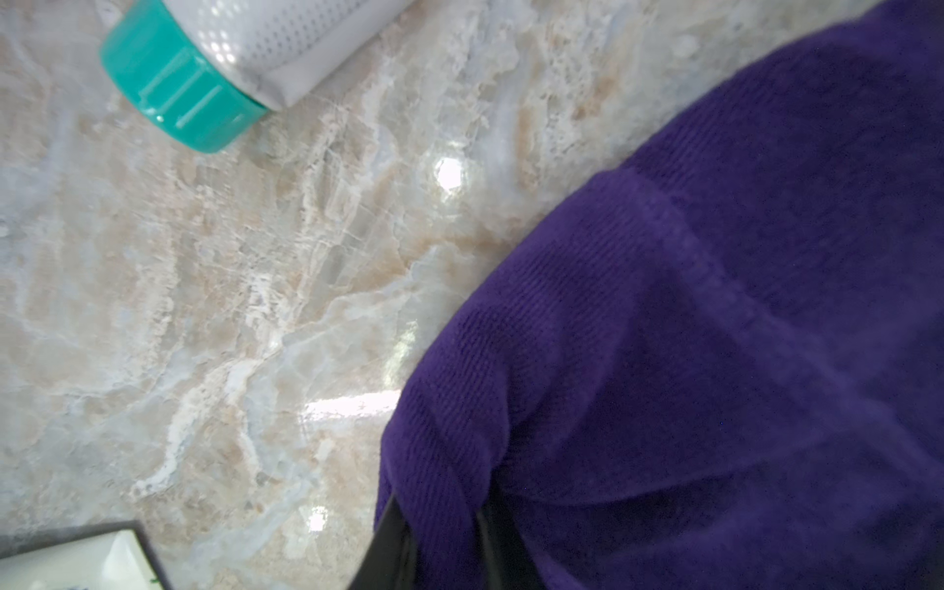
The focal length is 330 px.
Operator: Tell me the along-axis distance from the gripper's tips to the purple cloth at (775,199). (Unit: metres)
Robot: 0.020 metres
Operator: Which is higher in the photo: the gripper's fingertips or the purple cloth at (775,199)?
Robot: The purple cloth at (775,199)
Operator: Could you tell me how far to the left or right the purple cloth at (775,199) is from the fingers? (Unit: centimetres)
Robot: Right by 7.8 centimetres
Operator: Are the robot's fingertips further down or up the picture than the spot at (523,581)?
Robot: Up
